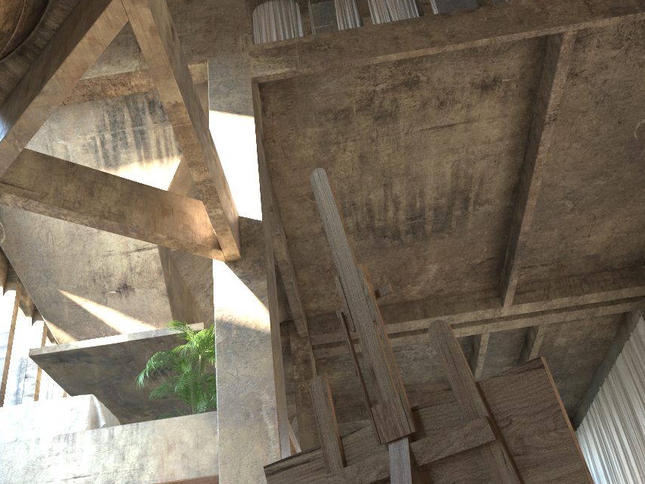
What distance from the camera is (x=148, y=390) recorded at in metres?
11.0

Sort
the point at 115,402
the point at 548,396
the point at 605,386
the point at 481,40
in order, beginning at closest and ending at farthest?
the point at 548,396 → the point at 481,40 → the point at 115,402 → the point at 605,386

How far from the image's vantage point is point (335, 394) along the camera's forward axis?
63.0 feet

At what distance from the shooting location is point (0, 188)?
21.3 feet

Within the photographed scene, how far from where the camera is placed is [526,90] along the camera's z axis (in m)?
11.1

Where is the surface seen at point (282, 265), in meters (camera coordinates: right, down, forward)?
(-0.79, 0.47, 13.11)

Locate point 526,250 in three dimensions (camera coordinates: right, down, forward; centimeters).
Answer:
(443, 19, 1453)

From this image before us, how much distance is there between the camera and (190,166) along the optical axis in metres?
6.49

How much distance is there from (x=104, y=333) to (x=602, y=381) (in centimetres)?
1516

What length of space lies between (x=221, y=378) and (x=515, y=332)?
40.3ft

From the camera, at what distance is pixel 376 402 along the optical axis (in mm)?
19895

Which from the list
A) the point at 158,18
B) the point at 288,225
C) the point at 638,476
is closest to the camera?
the point at 158,18

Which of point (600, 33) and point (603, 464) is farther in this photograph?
point (603, 464)

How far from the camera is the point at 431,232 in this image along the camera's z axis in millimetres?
13666

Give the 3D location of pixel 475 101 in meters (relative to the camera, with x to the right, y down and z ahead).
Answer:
(2.48, -2.24, 11.13)

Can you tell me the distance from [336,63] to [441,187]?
13.0 feet

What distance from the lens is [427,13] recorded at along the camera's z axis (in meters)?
10.0

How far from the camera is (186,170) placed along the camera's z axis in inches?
411

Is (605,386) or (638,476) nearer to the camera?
(638,476)

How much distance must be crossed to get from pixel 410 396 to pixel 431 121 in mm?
10827

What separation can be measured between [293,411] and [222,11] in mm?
11460

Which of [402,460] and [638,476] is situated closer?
[402,460]

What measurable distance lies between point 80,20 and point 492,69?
689 cm
